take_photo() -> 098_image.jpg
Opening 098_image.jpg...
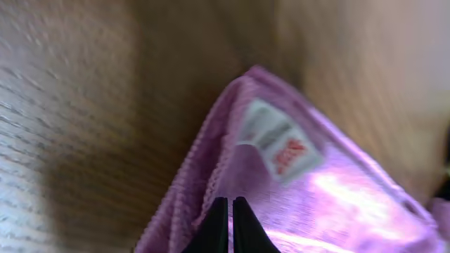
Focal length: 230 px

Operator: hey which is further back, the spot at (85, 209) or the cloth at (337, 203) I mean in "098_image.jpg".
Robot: The cloth at (337, 203).
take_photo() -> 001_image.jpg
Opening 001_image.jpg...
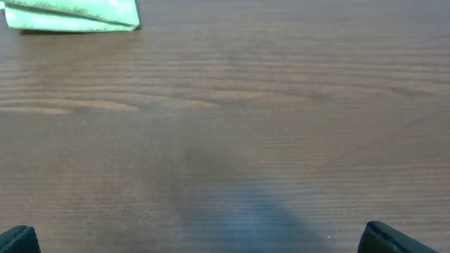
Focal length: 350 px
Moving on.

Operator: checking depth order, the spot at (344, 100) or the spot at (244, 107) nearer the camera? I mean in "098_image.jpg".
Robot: The spot at (244, 107) is nearer.
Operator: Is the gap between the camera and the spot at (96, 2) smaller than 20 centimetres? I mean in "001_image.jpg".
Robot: no
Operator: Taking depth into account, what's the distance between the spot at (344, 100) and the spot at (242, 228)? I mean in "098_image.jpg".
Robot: That's roughly 12.6 centimetres.
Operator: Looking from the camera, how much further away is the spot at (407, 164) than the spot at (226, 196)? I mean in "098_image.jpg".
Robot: 14.0 centimetres, approximately.
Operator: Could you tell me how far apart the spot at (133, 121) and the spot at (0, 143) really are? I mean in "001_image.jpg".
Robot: 11.4 centimetres
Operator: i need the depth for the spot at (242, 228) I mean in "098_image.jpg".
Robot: 6.3 centimetres.
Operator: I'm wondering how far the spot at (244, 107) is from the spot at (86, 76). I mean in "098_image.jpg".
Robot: About 6.0 centimetres, straight-line.
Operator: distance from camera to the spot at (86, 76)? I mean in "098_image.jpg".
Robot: 7.3 centimetres.
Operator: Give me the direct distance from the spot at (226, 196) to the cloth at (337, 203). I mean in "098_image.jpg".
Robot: They're about 9.7 centimetres apart.
